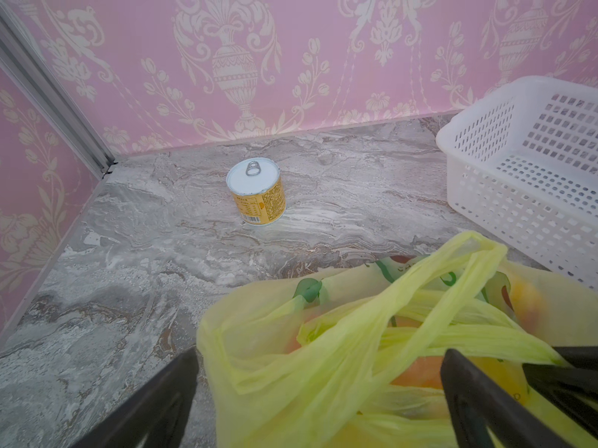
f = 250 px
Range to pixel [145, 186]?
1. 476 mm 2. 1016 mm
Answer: 1. 476 mm
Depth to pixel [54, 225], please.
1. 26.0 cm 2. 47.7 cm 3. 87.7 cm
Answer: 2. 47.7 cm
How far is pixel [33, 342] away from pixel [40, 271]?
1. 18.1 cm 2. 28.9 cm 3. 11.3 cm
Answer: 1. 18.1 cm
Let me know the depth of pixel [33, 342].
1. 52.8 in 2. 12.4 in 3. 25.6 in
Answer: 2. 12.4 in
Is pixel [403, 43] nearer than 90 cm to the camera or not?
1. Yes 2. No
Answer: 1. Yes
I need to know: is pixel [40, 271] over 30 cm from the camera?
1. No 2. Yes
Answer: 2. Yes
